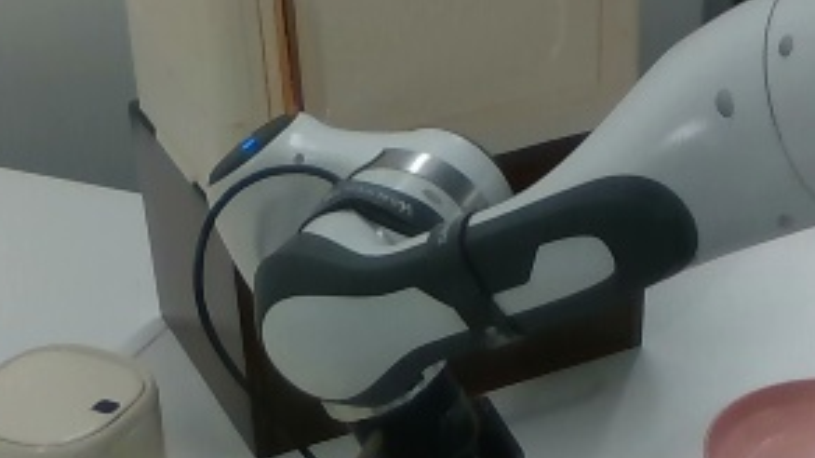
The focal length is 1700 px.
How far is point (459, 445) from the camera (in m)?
1.047
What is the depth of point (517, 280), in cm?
80.7
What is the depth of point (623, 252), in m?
0.777
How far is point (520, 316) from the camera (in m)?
0.820
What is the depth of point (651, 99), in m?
0.777
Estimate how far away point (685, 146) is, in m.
0.760
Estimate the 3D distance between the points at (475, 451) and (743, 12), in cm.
41.0
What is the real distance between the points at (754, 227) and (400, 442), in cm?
32.3
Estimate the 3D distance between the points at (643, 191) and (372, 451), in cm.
33.8
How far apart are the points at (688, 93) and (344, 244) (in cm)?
19.7
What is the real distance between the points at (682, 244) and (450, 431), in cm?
30.0
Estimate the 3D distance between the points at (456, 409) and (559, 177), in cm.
28.2
